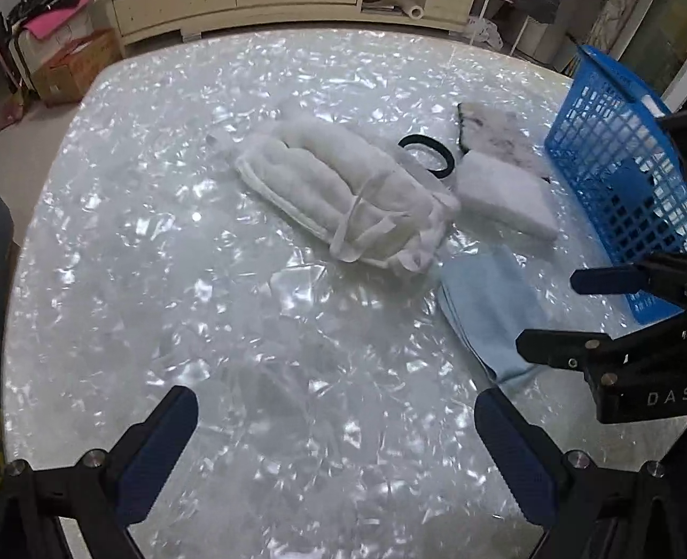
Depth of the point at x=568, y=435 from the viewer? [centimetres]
16.6 centimetres
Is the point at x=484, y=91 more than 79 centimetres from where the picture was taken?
no
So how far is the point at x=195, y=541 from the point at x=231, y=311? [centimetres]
13.6 centimetres
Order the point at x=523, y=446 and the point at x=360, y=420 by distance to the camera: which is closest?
the point at x=523, y=446
